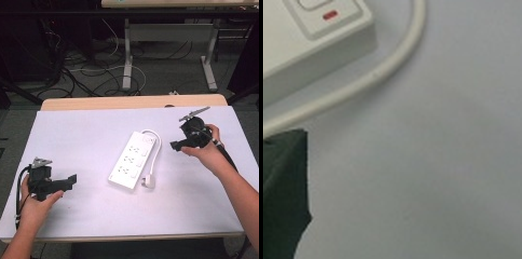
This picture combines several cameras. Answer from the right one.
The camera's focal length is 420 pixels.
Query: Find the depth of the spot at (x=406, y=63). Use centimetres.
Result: 21.5 centimetres
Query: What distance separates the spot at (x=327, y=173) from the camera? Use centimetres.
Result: 19.2 centimetres
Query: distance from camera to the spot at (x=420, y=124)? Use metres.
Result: 0.202 metres
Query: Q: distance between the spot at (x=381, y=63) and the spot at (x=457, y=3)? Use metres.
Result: 0.060 metres
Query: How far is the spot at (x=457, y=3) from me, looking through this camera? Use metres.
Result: 0.230 metres
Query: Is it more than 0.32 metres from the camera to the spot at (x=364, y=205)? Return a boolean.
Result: false
